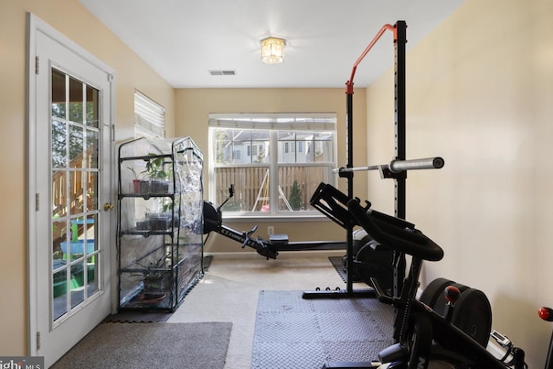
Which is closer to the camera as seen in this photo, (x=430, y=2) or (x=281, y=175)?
(x=430, y=2)

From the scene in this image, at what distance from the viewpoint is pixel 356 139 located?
4235mm

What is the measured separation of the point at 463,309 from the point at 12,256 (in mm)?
2427

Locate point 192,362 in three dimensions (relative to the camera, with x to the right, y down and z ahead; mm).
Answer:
(-527, 1109, 1844)

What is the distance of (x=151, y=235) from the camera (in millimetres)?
2618

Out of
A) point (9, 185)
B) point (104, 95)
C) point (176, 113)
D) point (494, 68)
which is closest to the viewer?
point (9, 185)

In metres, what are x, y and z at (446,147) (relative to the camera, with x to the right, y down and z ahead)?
(1.32, -0.28, 2.30)

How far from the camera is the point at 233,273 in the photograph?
3.50m

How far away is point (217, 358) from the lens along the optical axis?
73.9 inches

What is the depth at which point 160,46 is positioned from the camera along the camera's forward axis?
8.94ft

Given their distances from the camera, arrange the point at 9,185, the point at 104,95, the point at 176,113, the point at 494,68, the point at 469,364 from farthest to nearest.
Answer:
the point at 176,113, the point at 104,95, the point at 494,68, the point at 9,185, the point at 469,364

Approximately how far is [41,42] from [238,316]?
2.32m

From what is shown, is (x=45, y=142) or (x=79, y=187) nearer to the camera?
(x=45, y=142)

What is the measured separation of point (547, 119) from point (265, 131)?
3167 millimetres

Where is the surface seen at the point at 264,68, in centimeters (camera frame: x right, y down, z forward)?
(-14, -131, 331)

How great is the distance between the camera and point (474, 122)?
6.49ft

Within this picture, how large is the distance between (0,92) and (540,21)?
2744 mm

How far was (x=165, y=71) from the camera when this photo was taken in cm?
340

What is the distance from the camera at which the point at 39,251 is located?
169 cm

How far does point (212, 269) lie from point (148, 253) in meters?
1.12

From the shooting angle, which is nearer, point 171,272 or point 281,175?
point 171,272

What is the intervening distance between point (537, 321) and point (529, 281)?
7.8 inches

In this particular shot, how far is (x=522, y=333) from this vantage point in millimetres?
1640
